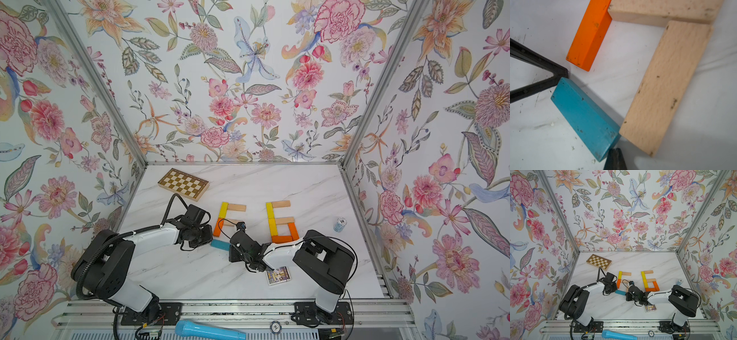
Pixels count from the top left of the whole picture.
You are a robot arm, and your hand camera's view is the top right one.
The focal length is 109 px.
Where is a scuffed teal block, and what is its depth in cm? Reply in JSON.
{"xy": [583, 116], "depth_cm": 10.0}
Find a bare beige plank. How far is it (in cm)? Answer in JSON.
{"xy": [669, 81], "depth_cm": 7.5}
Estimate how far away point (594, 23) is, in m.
0.115
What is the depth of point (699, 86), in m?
0.078
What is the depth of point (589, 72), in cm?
12.5
